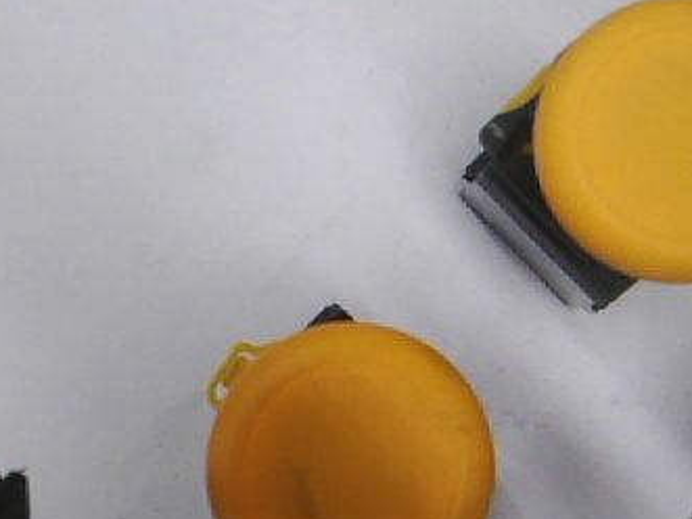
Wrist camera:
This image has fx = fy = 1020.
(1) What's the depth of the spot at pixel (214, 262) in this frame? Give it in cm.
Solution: 20.8 cm
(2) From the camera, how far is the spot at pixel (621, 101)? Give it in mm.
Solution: 135 mm
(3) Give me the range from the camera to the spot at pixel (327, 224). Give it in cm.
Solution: 20.9 cm
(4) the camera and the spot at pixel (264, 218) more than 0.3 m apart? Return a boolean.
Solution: false
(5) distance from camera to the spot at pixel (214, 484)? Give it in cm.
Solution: 13.4 cm
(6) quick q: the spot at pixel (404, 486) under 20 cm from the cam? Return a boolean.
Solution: true
